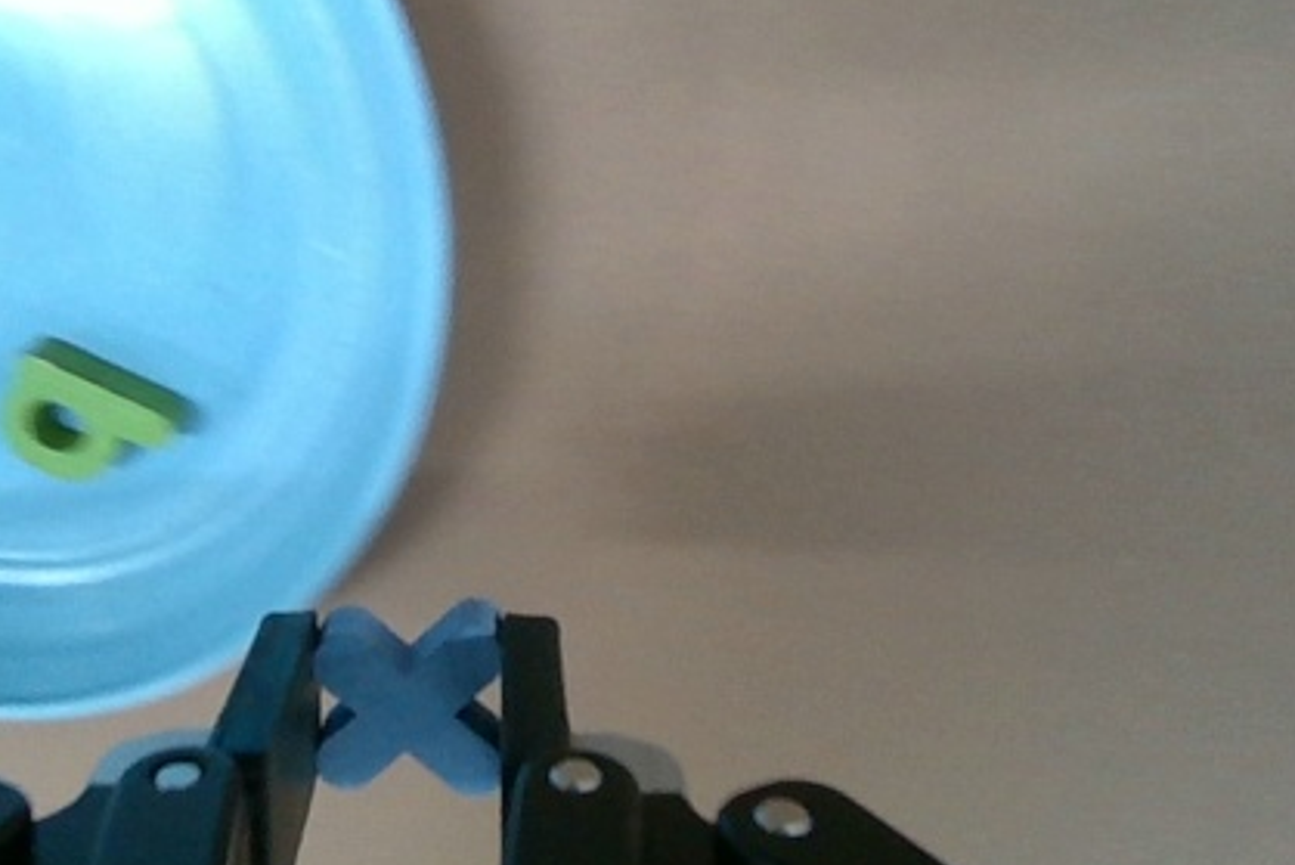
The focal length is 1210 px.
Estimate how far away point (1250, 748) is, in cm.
22.0
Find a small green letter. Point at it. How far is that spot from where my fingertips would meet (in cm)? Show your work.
Where the fingertips would meet: pixel (405, 728), depth ≈ 16.4 cm
Small green letter: pixel (75, 413), depth ≈ 22.7 cm
Ahead = object depth − fingertip depth = 22.7 − 16.4 = 6.3 cm
Right of the fingertips ≈ -6.6 cm
Down from the fingertips ≈ -3.6 cm
Straight-line distance = √(ahead² + right² + down²) = √(6.3² + (-6.6)² + (-3.6)²) = 9.8 cm
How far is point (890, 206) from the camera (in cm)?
20.2
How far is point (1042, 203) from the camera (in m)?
0.198
